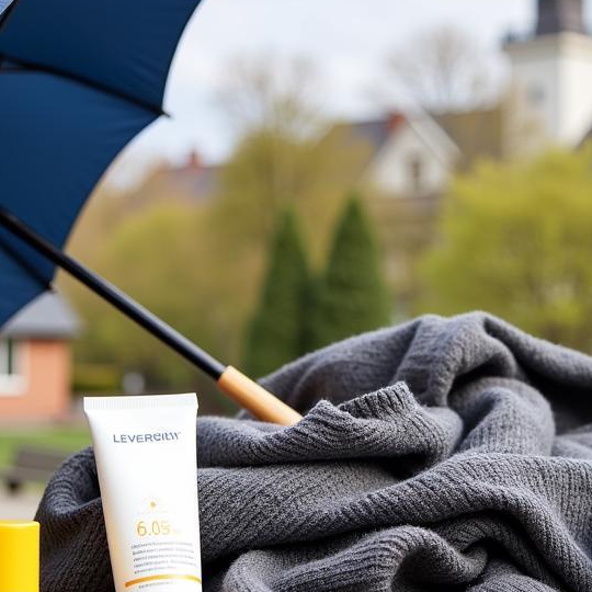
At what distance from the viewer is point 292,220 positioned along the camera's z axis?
24.7 meters

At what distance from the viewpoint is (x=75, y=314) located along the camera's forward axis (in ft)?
120

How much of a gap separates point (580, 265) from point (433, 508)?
20884mm

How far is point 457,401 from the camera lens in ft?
7.79

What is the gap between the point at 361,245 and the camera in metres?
23.8

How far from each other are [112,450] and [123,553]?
14 centimetres

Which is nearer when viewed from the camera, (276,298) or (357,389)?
(357,389)

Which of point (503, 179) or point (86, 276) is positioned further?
point (503, 179)

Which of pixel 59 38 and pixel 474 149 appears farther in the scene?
pixel 474 149

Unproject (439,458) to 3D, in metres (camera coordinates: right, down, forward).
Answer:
(0.21, 0.24, 2.10)

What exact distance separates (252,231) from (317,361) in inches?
1106

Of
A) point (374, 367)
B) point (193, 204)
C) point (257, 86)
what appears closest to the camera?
point (374, 367)

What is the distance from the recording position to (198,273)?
104 feet

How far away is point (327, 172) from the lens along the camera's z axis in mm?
30082

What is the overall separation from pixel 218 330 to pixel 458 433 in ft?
97.6

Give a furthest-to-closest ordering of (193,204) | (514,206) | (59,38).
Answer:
(193,204) → (514,206) → (59,38)

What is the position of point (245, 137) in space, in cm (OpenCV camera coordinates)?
(-108, -337, 3015)

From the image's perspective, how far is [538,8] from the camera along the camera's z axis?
42892mm

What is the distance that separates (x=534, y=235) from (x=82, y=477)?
20.8 m

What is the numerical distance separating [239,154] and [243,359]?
5815 mm

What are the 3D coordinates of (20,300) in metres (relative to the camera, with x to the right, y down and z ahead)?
(-0.67, 0.01, 3.48)

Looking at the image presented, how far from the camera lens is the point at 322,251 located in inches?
1183

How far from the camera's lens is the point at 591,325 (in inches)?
880
